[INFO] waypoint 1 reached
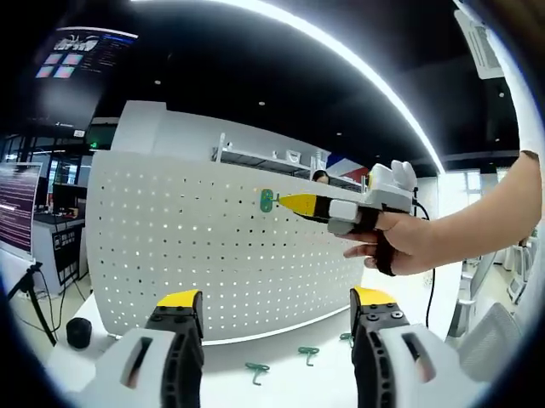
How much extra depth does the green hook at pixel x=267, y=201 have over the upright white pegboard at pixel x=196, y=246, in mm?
roughly 63 mm
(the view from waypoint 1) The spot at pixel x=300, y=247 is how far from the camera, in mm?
roughly 385 mm
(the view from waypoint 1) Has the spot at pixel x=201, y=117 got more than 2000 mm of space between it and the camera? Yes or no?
yes
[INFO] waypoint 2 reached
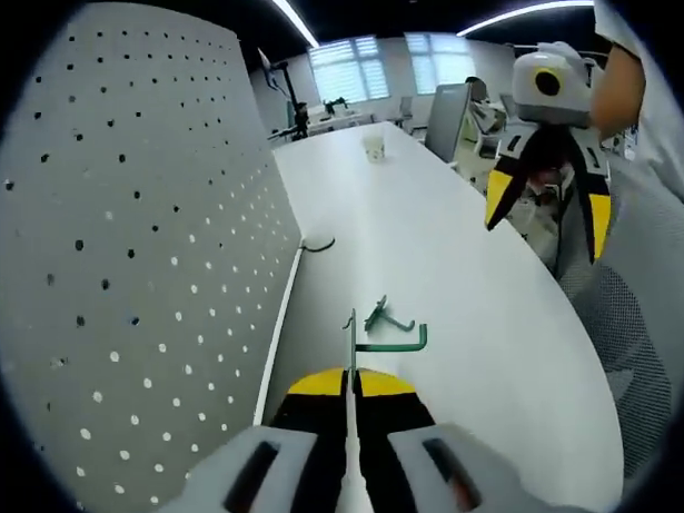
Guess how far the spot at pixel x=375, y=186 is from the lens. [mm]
roughly 533 mm
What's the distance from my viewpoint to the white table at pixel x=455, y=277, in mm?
roughly 262 mm
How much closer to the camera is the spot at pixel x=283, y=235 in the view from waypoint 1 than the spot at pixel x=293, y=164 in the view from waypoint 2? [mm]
597 mm
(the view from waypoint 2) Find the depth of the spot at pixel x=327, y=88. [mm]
roughly 4433 mm
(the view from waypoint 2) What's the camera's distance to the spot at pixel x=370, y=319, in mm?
roughly 230 mm
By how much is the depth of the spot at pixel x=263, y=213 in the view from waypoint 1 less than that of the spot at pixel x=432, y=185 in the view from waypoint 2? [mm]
138 mm
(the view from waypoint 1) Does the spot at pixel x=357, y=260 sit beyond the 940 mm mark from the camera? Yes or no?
no
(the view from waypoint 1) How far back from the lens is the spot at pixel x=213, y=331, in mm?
roughly 289 mm
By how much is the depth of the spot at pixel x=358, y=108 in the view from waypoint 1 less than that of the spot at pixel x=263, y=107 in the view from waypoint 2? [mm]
1848 mm
